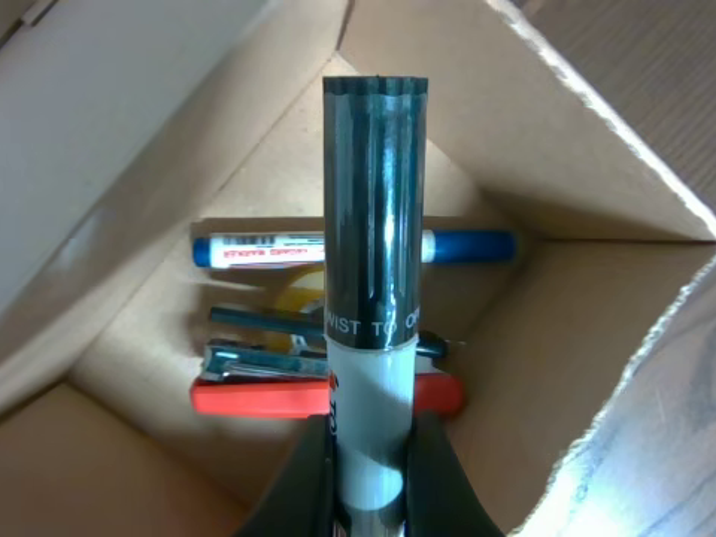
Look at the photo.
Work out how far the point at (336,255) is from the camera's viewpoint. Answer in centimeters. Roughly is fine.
7 centimeters
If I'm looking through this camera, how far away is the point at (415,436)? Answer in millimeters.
80 millimeters
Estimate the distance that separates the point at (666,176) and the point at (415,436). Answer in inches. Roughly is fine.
4 inches
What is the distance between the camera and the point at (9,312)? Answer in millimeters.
108 millimeters
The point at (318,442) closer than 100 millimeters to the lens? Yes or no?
Yes
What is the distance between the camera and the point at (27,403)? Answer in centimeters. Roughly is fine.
17 centimeters
